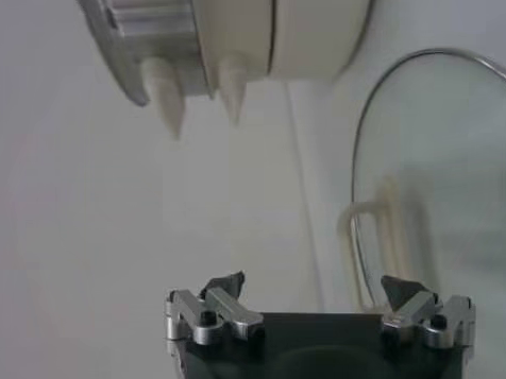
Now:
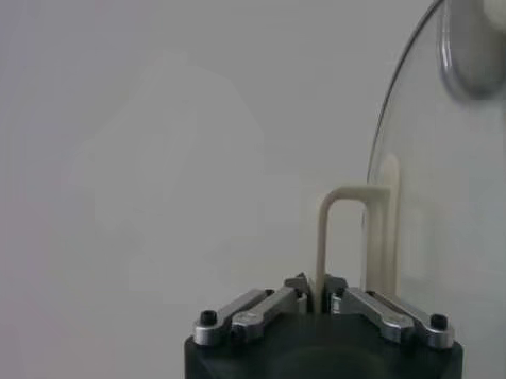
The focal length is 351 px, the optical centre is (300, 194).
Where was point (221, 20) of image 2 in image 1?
out of view
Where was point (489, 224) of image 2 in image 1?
[272, 195]
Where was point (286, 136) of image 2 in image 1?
[79, 163]
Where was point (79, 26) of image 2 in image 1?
out of view
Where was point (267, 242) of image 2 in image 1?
[85, 262]
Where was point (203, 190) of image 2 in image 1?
[6, 231]
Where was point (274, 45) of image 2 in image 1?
[46, 84]
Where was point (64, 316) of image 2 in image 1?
out of view
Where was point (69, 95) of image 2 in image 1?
out of view
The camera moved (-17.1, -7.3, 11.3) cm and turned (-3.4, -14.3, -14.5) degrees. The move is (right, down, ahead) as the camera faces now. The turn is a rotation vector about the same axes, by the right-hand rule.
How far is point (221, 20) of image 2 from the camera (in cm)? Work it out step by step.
Same point in image 1: out of view, so can't triangulate
Depth ≈ 54.0 cm
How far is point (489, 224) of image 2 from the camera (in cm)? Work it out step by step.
Same point in image 1: (272, 195)
Lens distortion: small
Corrected for the turn = (272, 195) rotated by (3.4, 14.3, 14.5) degrees = (363, 178)
Parallax in x = 363 − 489 = -126 px
Pixels from centre = 363 − 300 = 63 px
Depth = (focal length × move right − pixels from centre × move ahead) / parallax = (351 × (-17.1) − 63 × 11.3) / (-126) = (-6002.1 − 711.9) / (-126) = -6714 / (-126) = 53.3 cm
